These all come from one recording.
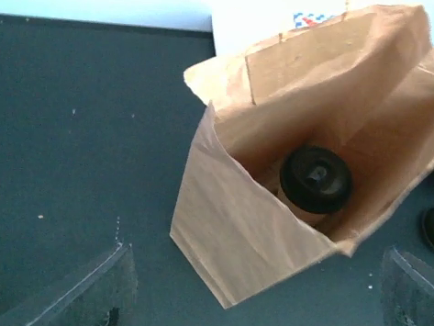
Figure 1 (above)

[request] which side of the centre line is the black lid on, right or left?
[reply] right
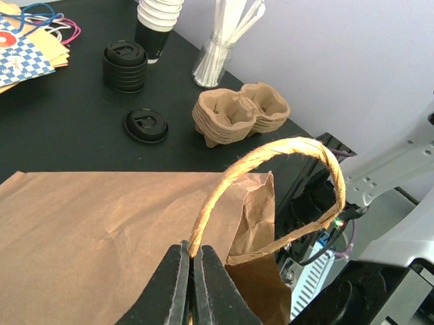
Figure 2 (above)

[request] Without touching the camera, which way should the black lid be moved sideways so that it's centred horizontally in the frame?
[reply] right
